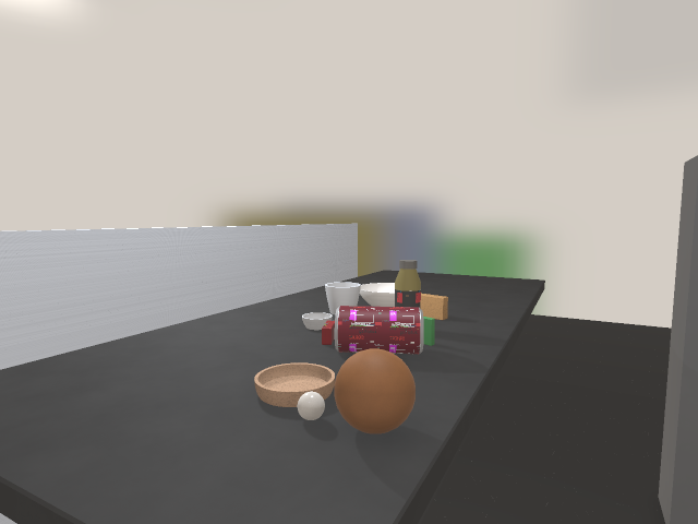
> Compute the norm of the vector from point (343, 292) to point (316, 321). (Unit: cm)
12.4
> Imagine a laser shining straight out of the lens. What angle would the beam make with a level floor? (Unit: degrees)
6
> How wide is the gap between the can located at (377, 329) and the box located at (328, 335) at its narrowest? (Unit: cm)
1.1
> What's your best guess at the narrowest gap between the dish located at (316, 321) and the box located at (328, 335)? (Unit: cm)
3.4
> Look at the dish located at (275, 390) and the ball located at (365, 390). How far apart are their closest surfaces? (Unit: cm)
4.1
